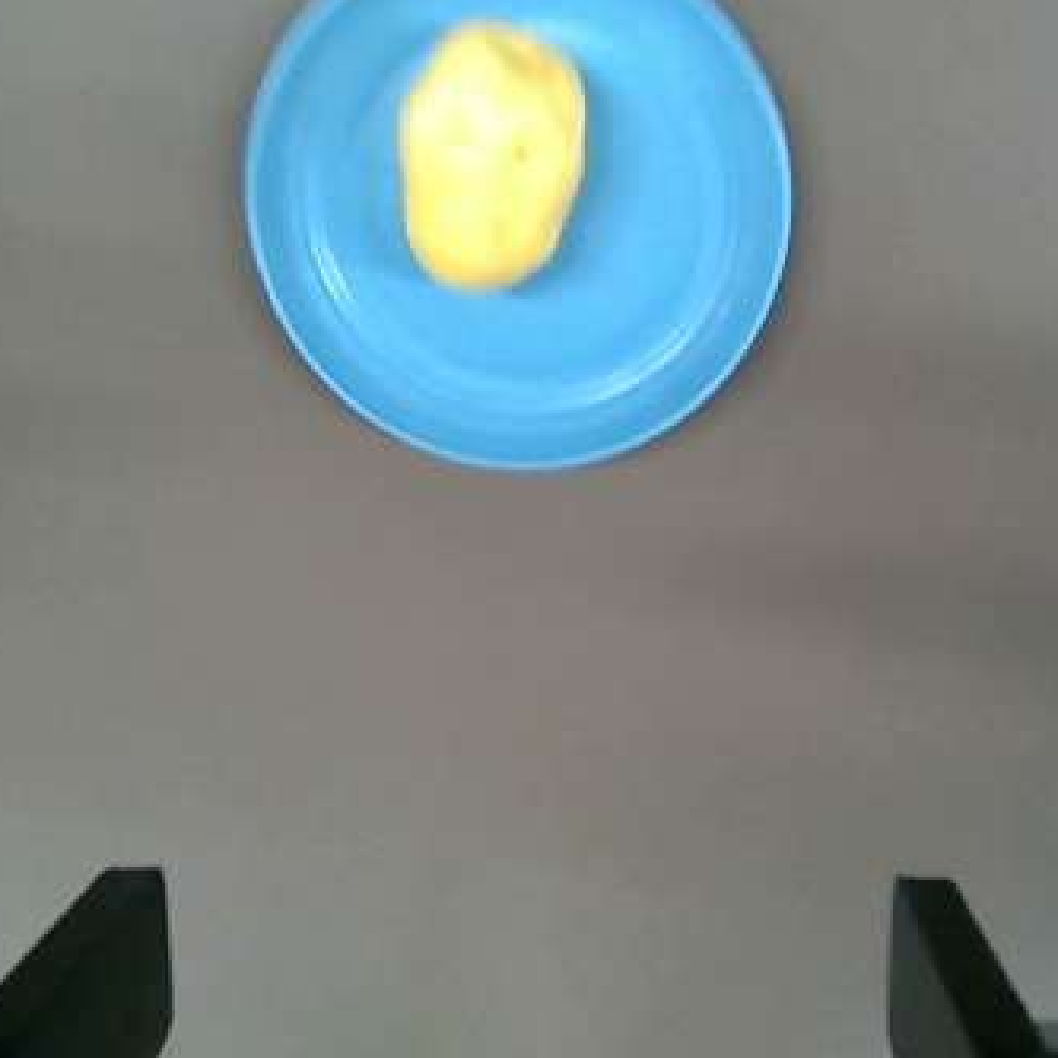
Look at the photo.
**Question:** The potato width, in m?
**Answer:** The potato is approximately 0.064 m in width.

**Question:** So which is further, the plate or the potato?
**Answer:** Of the plate and the potato, the more remote from the camera is the plate.

